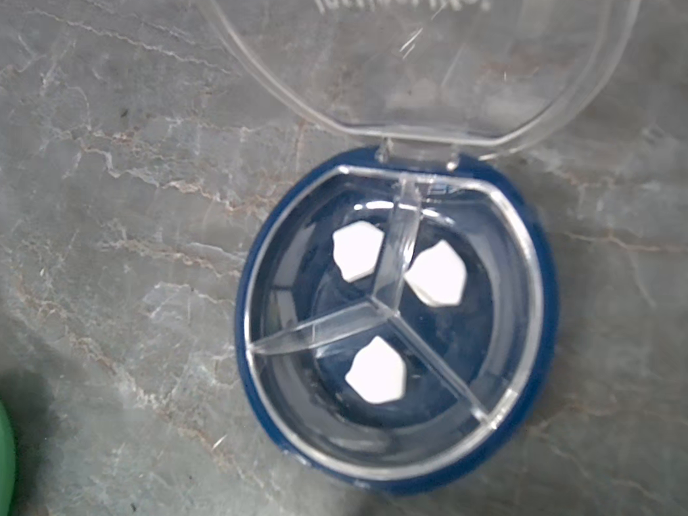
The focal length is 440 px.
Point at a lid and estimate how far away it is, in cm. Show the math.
Pixel: (422, 29)
Edges: (221, 36), (627, 36)
Size in pixels = 627 - 221 = 406 px
Physical size: about 12.4 cm
Depth = focal length * physical size / size in pixels = 440 * 12.4 / 406 = 13.4 cm
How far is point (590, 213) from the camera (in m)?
0.102
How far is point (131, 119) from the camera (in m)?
0.159
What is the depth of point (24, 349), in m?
0.156
